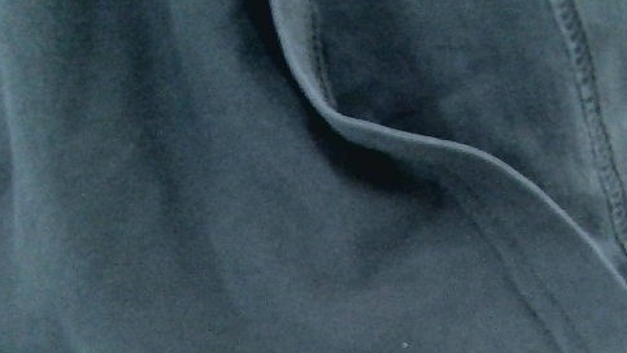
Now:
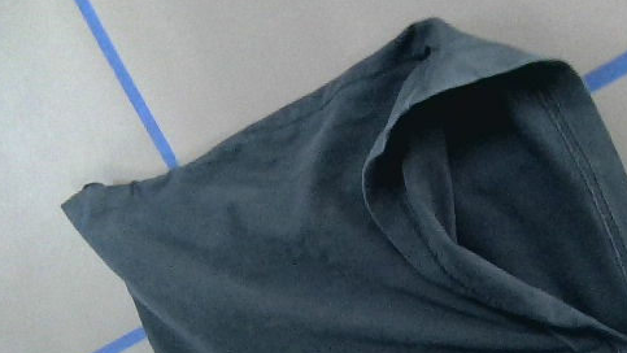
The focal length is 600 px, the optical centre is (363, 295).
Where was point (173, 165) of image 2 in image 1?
out of view
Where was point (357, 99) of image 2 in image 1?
out of view
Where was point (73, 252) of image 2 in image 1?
out of view
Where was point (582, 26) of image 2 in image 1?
out of view
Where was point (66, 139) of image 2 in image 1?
out of view
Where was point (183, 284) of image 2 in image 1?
out of view
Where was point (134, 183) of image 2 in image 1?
out of view
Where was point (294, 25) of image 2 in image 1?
out of view
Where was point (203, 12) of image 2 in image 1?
out of view
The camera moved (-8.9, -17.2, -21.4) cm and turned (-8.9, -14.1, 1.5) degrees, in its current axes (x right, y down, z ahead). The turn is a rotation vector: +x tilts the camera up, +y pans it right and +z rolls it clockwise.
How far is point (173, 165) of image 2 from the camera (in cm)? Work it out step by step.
Match in image 1: out of view, so can't triangulate
Depth by eye ≈ 40.2 cm
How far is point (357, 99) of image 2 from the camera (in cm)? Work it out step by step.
Match in image 1: out of view, so can't triangulate
Depth by eye ≈ 33.7 cm
